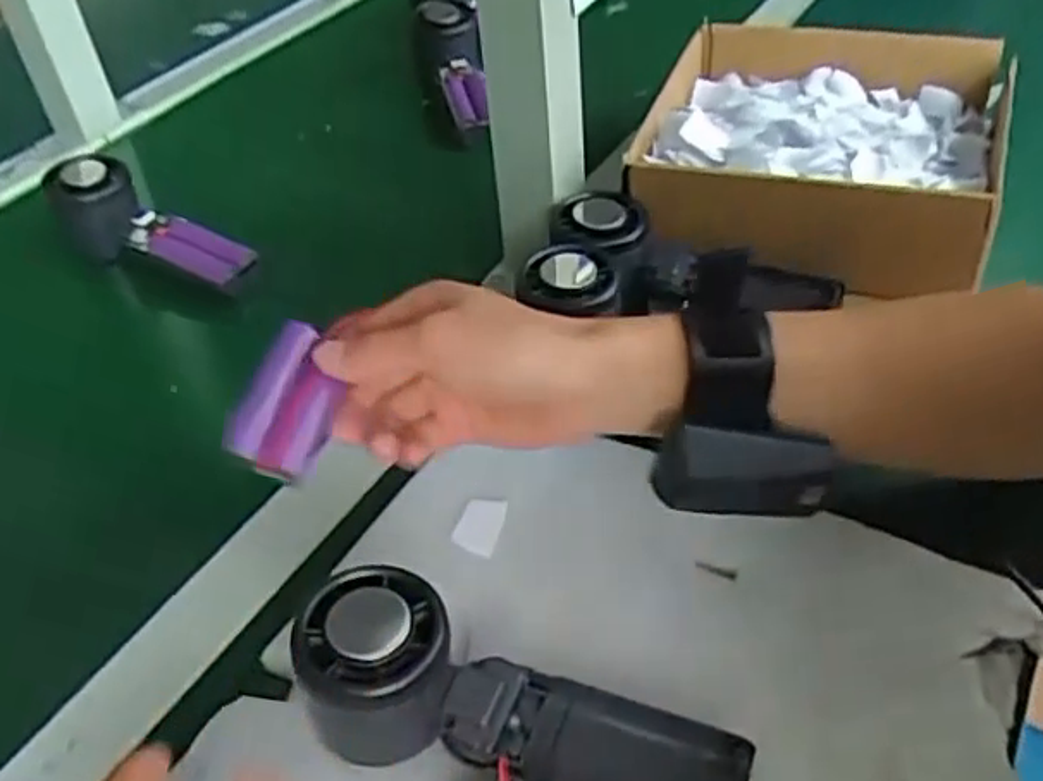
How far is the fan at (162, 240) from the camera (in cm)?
64.6
